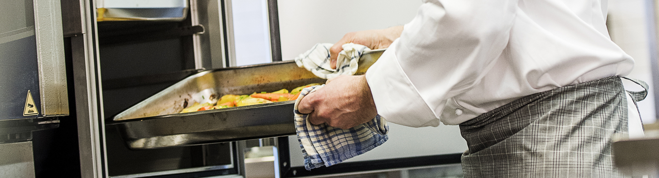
foreground pick, the carrot slice at (271, 96) vs the metal baking tray at (219, 122)	the metal baking tray
the blue and white checkered dish towel at (335, 137) or pixel (550, 91) farther away	the blue and white checkered dish towel at (335, 137)
pixel (110, 2) or pixel (360, 13) in front	pixel (110, 2)
camera-to-pixel (356, 59) distance	921 mm
